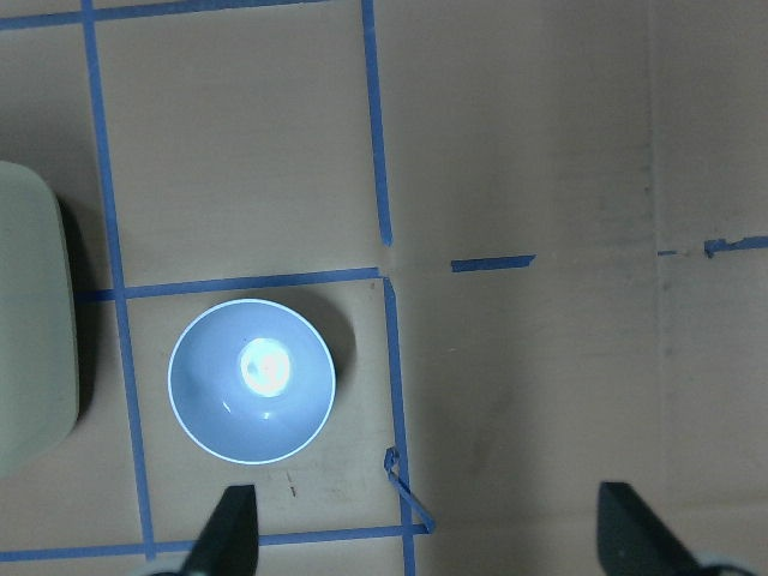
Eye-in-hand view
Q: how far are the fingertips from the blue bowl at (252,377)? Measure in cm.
36.7 cm
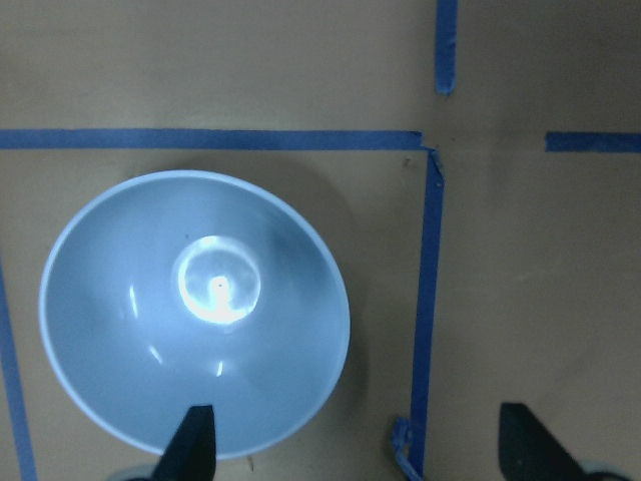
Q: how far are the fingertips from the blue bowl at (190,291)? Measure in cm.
13.0 cm
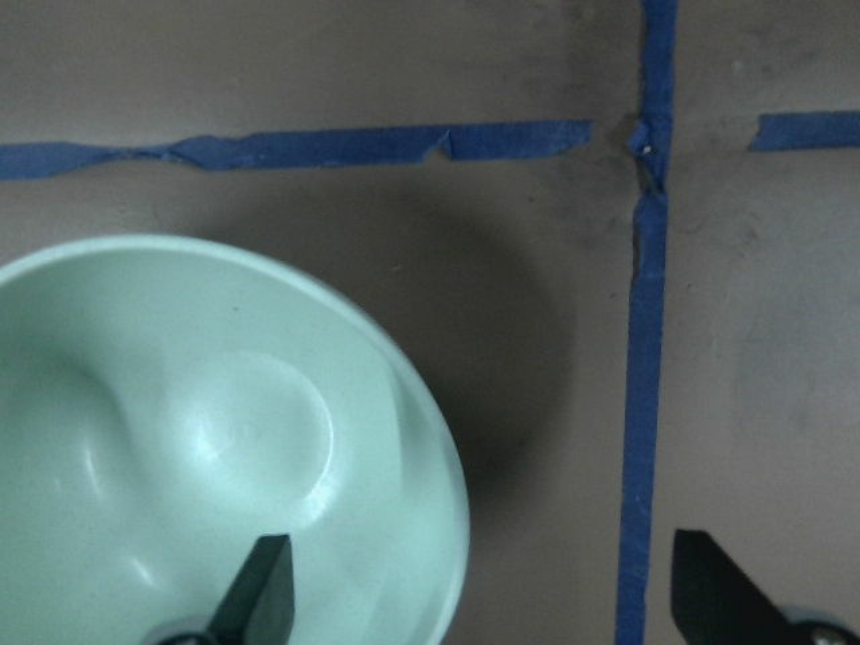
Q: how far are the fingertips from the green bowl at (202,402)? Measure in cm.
9.3 cm
